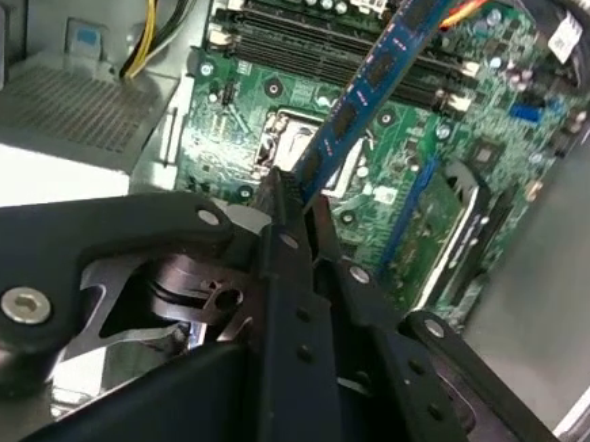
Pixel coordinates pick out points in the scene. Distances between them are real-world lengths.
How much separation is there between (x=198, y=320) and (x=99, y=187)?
12.4 centimetres

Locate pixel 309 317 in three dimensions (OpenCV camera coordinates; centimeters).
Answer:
(0.2, 1.7, 9.4)

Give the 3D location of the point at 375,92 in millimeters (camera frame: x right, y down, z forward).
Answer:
(21, -35, 149)

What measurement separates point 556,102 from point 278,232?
11.15 inches

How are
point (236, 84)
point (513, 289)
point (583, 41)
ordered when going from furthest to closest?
1. point (513, 289)
2. point (236, 84)
3. point (583, 41)

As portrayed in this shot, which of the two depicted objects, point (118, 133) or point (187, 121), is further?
point (187, 121)

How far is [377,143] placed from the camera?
1.180 feet

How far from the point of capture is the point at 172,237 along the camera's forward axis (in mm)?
102

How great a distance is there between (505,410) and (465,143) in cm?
28.0

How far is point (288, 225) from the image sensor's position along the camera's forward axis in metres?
0.132

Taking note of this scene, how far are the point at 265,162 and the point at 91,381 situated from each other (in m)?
0.175

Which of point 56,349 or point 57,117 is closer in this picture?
point 56,349

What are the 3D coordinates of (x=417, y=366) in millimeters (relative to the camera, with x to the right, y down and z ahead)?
(22, 26, 98)

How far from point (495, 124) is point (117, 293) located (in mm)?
315

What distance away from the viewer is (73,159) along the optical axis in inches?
8.22

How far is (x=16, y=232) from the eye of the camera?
3.16 inches

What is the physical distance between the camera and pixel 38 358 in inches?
2.59

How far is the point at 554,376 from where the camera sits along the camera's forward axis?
33.2cm

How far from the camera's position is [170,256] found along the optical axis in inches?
4.12

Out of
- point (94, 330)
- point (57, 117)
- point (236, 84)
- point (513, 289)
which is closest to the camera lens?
point (94, 330)

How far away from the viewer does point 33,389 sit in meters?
0.069

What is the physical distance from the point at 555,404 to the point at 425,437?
0.290 meters

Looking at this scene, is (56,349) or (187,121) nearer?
(56,349)
